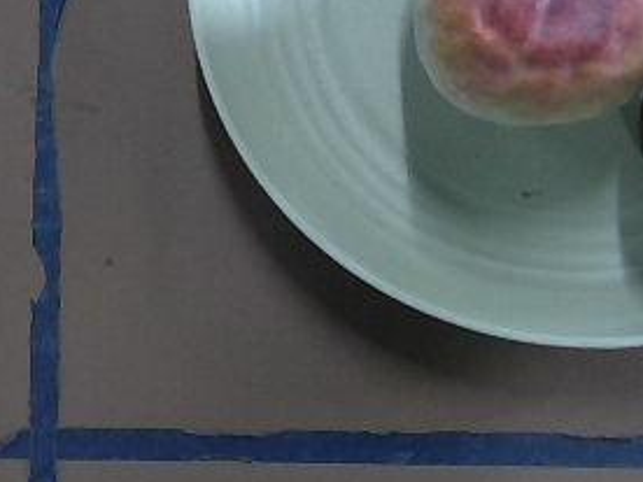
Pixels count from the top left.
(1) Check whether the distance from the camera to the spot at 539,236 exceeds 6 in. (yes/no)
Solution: yes
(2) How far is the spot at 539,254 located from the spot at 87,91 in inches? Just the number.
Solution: 6
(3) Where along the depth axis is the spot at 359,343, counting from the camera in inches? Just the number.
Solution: 13
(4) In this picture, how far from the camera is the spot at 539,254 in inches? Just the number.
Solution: 13
